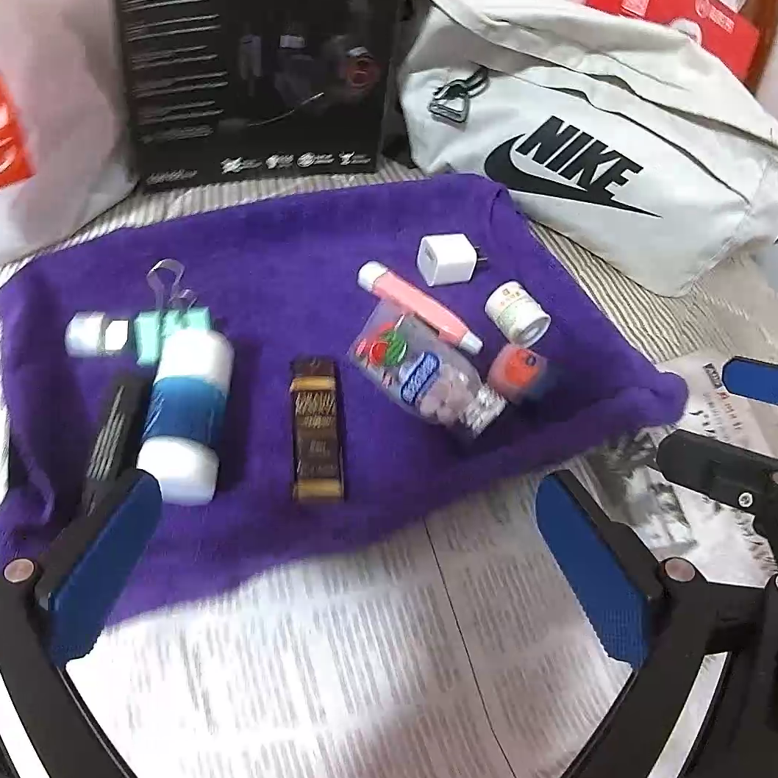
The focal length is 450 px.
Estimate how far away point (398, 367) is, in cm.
21.6
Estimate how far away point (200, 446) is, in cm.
17.7
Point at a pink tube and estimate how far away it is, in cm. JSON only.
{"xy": [374, 276], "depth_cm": 27.3}
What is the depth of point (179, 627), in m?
0.157
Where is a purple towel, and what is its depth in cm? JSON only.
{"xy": [272, 267], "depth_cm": 28.5}
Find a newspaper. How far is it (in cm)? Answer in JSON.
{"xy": [439, 658], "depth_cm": 15.7}
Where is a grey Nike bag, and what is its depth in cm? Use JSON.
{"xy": [619, 134], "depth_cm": 26.4}
